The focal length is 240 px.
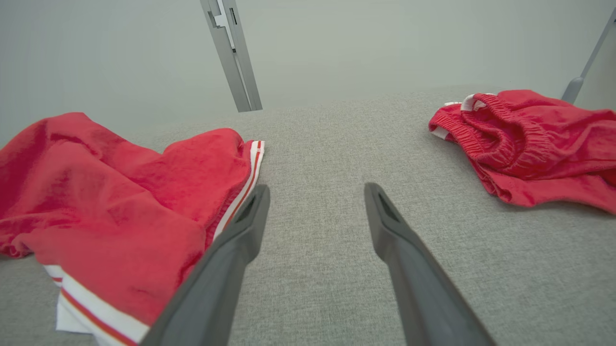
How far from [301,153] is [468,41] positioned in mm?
637

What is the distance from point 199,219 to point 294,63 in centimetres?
56.9

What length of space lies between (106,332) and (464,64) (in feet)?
2.792

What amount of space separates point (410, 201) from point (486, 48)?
2.221ft

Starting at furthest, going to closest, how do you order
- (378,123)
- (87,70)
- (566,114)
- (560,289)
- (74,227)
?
(87,70) > (378,123) > (566,114) > (74,227) > (560,289)

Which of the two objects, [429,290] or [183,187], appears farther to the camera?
[183,187]

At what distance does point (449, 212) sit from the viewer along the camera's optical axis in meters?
0.189

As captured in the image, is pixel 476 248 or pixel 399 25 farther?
pixel 399 25

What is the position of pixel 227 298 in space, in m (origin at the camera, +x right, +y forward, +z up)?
(-0.021, 0.063, -0.034)

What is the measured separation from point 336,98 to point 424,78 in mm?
255

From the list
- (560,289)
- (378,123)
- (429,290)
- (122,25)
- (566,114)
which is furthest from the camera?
(122,25)

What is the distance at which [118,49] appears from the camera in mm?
592

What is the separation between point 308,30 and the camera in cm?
58.3

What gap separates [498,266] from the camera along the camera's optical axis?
15.3 centimetres

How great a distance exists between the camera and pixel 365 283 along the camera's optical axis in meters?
0.156

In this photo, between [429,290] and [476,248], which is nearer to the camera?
[429,290]

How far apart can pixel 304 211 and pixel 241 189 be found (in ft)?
0.188

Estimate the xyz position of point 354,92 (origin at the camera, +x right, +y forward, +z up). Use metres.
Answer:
(0.142, 0.686, 0.237)

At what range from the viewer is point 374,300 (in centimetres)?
14.8

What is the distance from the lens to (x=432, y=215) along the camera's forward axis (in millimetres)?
188

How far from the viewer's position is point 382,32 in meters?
0.589

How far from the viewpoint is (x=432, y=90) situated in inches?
15.29

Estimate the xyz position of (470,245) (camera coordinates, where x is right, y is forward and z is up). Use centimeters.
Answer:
(11.8, 16.7, -5.2)
